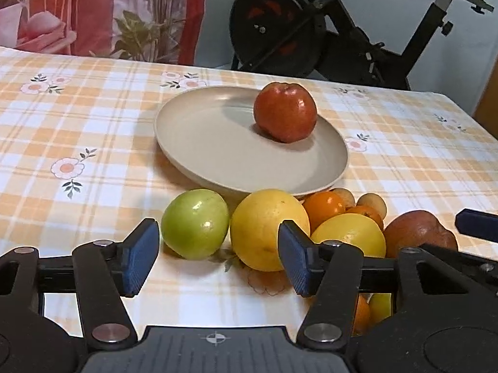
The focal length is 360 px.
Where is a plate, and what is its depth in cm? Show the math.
Location: (205, 153)
Opposite edges: (158, 110), (333, 183)
Size in pixels = √((333 − 158)² + (183 − 110)²) = 190 px
True size ≈ 18.6 cm
Distance = focal length × true size ÷ size in pixels = 360 × 18.6 ÷ 190 = 35.2 cm
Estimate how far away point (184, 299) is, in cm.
21.9
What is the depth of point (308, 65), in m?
1.412
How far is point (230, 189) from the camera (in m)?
0.276
